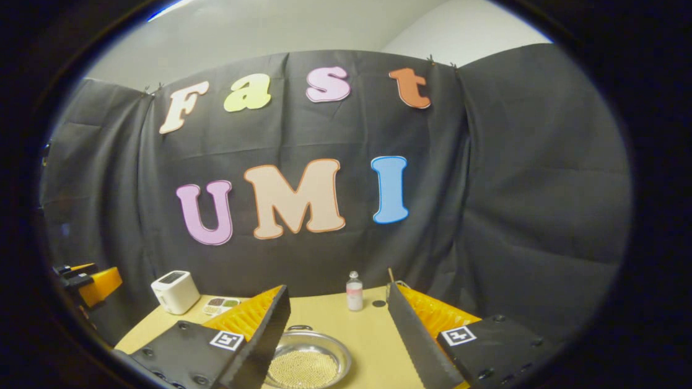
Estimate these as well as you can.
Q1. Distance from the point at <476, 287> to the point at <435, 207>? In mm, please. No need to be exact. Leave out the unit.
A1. 492

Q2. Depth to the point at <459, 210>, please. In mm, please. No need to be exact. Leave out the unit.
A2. 846

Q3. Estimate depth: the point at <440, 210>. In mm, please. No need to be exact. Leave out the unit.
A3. 846

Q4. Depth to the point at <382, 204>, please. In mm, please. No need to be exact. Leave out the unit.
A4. 793

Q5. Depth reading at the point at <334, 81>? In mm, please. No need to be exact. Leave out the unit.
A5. 734

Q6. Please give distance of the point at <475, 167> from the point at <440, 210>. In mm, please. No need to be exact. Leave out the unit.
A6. 287

